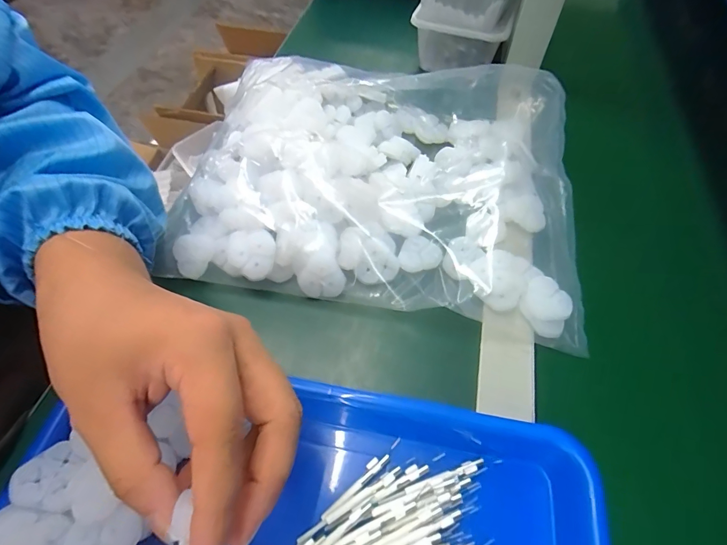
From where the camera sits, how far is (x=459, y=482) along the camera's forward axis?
0.793 ft

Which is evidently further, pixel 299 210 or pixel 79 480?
pixel 299 210

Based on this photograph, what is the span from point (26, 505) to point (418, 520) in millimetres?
215

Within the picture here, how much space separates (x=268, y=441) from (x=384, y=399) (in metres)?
0.090

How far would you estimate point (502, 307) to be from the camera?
0.310 meters

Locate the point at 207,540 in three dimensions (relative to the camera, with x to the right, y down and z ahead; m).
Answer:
(-0.058, 0.100, 0.149)

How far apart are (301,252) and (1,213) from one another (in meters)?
0.176

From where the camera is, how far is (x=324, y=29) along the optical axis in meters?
0.603

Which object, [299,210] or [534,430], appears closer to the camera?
[534,430]

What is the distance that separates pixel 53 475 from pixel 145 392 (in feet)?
0.378

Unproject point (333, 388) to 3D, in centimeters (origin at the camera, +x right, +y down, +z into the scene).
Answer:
(-1.9, 7.4, 25.2)

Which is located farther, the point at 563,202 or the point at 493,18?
the point at 493,18

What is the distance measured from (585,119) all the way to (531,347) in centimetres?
78.9

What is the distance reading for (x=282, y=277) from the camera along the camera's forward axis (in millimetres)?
326

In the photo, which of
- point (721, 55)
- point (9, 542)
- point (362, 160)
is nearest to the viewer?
point (9, 542)

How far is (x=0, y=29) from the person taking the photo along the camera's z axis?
244 millimetres

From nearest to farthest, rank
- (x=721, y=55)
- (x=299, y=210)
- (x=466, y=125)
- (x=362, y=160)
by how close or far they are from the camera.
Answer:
(x=299, y=210), (x=362, y=160), (x=466, y=125), (x=721, y=55)

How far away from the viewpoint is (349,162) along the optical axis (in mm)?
342

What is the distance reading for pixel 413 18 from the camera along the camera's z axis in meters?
0.447

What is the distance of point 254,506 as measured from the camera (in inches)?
6.74

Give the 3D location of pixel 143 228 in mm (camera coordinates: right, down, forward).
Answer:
(-145, -29, 259)

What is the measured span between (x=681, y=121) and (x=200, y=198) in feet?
2.913

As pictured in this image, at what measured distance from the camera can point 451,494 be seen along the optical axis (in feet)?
0.781
